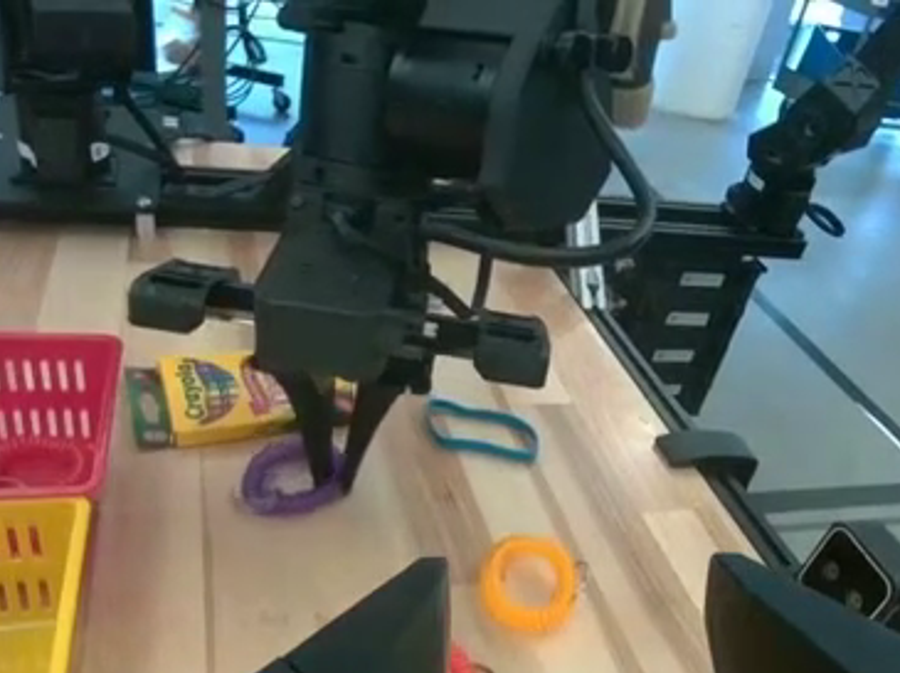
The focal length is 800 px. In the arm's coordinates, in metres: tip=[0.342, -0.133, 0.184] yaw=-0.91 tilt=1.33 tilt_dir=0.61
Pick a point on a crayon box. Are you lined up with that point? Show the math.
Crayon box: at (228, 398)
Spot straight below the gripper: below the image
Gap right in the image ≈ -0.136 m
Gap up in the image ≈ 0.287 m
Image right, in the arm's axes = (cos(yaw), sin(yaw)) = (cos(-0.91), sin(-0.91)) = (0.614, -0.790)
Image up, in the arm's axes = (-sin(yaw), cos(yaw)) = (0.790, 0.614)
Move = gap right × image right + gap up × image up = -0.136 × (0.614, -0.790) + 0.287 × (0.790, 0.614) = (0.143, 0.284) m
New position = tip + move = (0.342, -0.133) + (0.143, 0.284) = (0.485, 0.151) m
Distance to move = √(0.143² + 0.284²) = 0.318 m
Lined up (within 0.02 m)? 0.318 ≥ 0.02, so no
